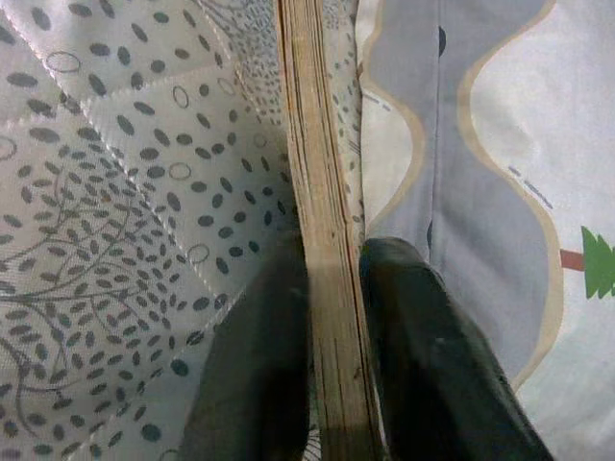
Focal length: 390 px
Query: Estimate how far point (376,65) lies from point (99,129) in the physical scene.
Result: approx. 23.6 centimeters
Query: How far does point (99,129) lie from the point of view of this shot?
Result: approx. 13.3 centimeters
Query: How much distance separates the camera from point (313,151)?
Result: approx. 9.2 centimeters
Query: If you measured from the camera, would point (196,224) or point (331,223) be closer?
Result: point (331,223)
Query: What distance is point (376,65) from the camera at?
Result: approx. 30.9 centimeters
